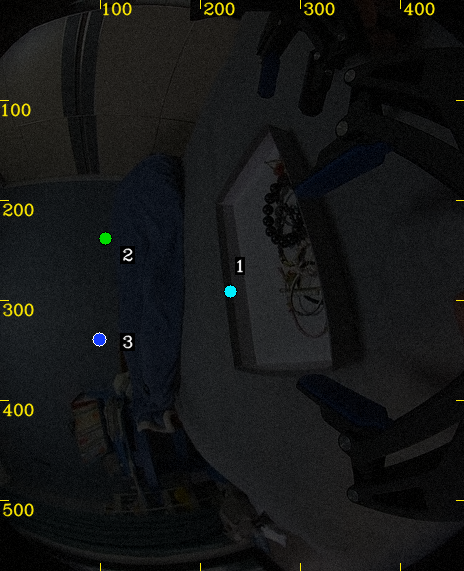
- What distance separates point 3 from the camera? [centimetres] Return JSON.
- {"answer_cm": 146.9}
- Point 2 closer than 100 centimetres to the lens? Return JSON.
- {"answer": false}
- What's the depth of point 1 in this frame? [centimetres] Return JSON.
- {"answer_cm": 33.9}
